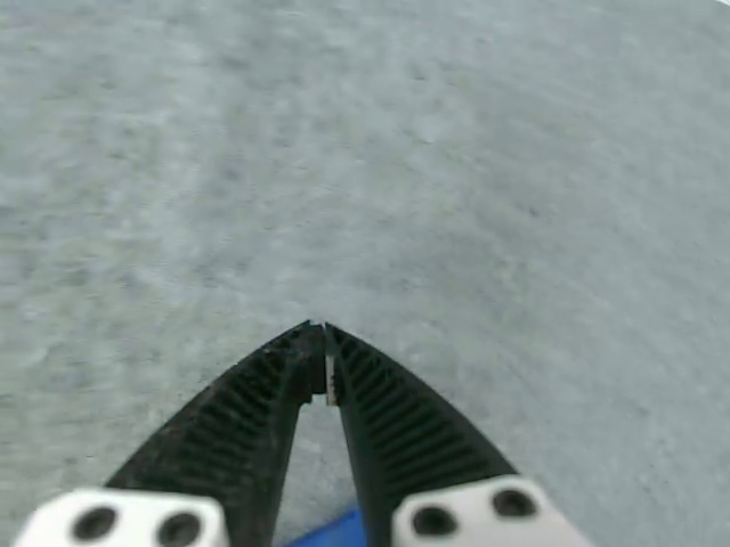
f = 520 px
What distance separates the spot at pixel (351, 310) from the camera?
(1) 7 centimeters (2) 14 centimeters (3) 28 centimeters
3
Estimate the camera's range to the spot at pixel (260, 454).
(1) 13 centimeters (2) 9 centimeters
2
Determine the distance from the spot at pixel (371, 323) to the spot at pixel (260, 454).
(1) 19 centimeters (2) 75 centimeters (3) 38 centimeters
1
